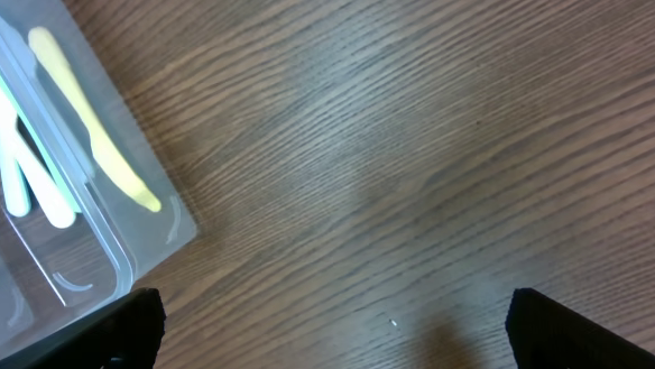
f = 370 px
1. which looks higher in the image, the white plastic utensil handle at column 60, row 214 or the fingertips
the white plastic utensil handle at column 60, row 214
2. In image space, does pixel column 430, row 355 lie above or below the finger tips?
below
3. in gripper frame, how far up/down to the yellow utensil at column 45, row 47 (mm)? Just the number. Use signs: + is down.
-45
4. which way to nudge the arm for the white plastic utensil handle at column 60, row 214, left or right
left
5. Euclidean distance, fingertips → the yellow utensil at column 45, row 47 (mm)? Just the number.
331
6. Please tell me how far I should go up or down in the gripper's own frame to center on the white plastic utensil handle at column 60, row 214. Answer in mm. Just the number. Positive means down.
86
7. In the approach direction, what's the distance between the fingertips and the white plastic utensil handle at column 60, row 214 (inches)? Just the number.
7.5
